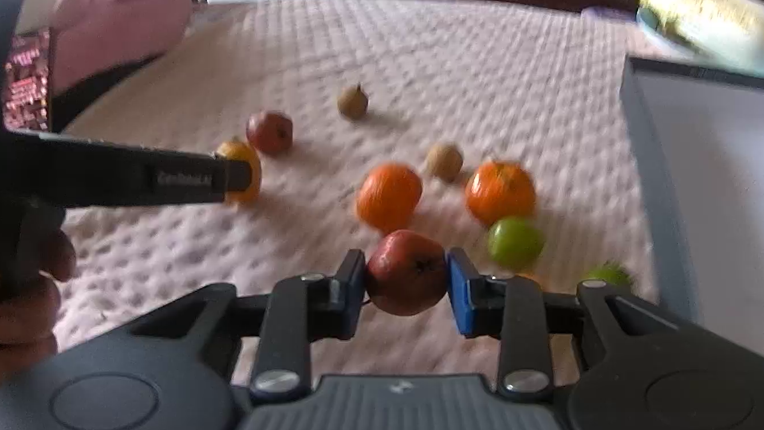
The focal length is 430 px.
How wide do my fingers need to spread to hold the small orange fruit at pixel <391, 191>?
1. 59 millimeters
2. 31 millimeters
2

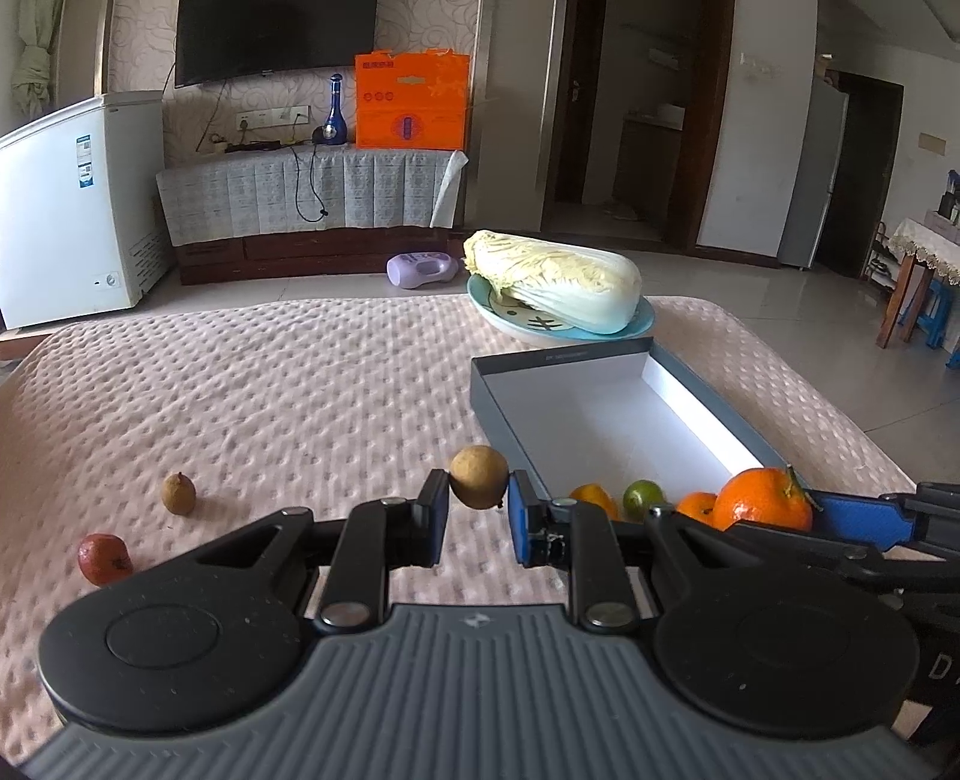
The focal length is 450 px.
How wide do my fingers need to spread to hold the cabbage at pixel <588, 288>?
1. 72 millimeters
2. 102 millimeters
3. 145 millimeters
1

